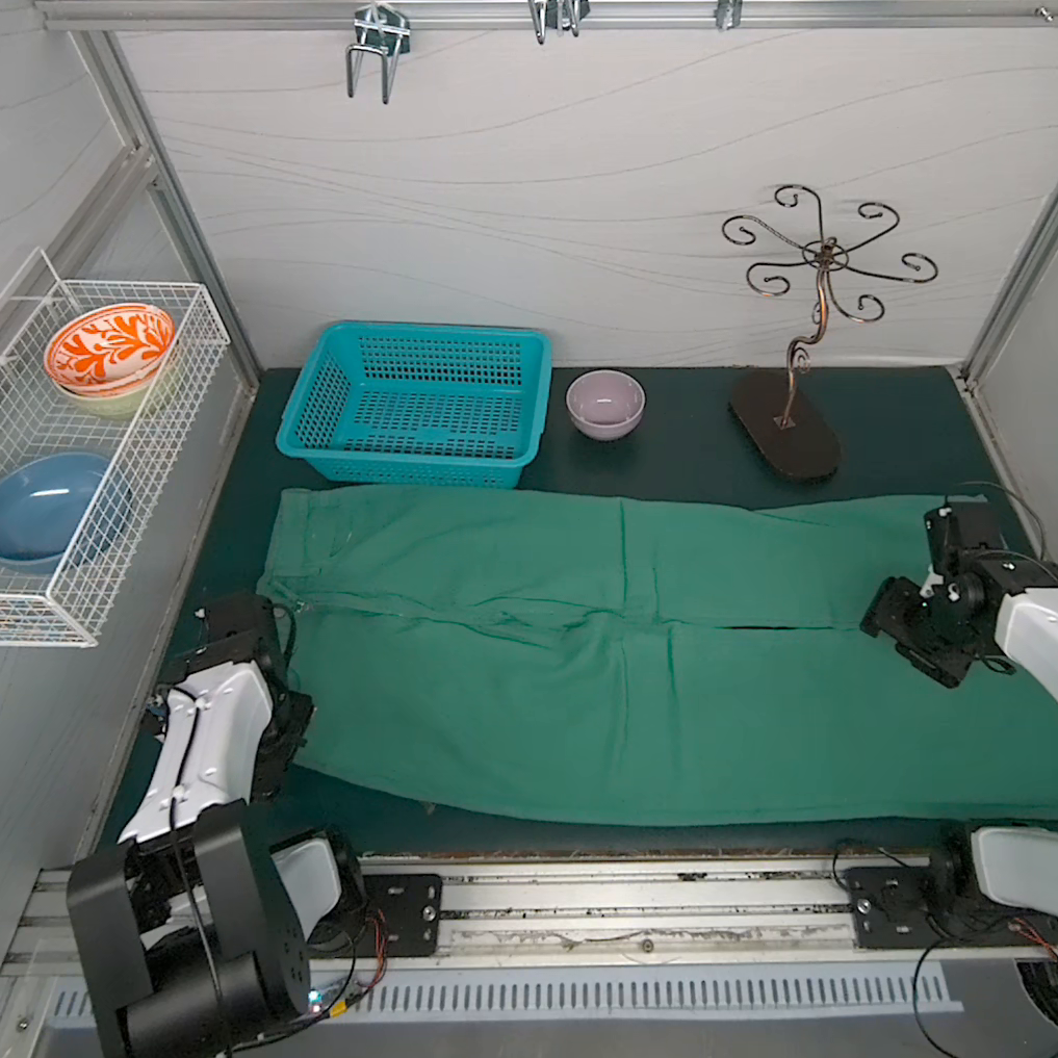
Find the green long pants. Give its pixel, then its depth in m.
(499, 655), 0.917 m
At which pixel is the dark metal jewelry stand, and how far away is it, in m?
(769, 405), 1.152 m
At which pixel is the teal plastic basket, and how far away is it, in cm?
(372, 403), 119.1 cm
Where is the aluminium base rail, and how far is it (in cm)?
(467, 917), 76.0 cm
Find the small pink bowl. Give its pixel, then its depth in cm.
(599, 403), 114.5 cm
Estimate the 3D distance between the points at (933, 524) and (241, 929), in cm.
65.0
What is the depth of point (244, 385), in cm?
123.5
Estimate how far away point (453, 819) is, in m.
0.820
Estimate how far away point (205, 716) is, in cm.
53.2
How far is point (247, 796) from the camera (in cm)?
50.9
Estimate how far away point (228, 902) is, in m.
0.412
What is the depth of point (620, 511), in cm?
104.6
